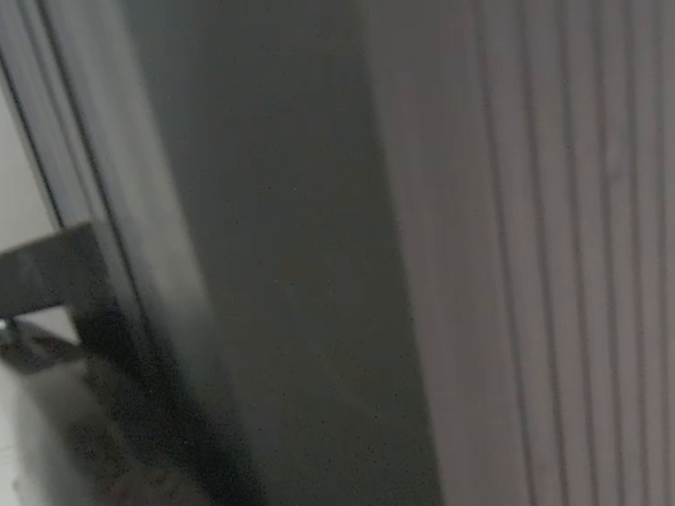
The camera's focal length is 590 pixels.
Find the depth of the point at (x=596, y=51). (Unit: cm)
Answer:
5.8 centimeters
Compute the norm of the vector from the point at (x=579, y=126) to the point at (x=664, y=19). (Unit: cm)
Answer:
1.6 centimeters
Report the point-to-point distance between the point at (x=596, y=51) and the point at (x=595, y=171). (Unit: cm)
Answer:
1.0 centimeters
what depth is the point at (x=595, y=171) at
(Unit: cm)
Answer:
5.9 centimeters
is the point at (x=664, y=19) further away than 9 centimeters from cam
Write 1 for yes and 0 for no.
Answer:
0
